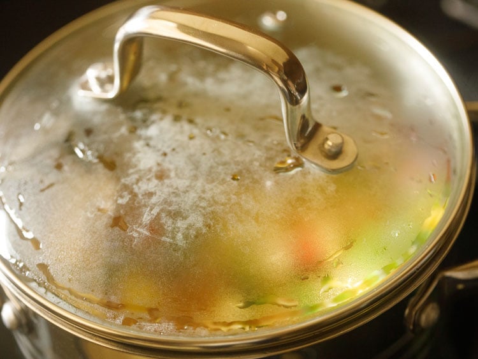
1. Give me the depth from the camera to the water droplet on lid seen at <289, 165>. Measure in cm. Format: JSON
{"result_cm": 36.4}
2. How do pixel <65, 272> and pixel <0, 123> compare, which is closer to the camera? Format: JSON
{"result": "pixel <65, 272>"}
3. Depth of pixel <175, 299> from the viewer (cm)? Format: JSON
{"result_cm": 33.6}
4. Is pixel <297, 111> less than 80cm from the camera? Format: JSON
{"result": true}
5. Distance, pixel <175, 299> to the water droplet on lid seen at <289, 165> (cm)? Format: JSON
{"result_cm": 7.8}
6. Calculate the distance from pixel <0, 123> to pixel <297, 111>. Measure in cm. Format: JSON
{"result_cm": 15.0}
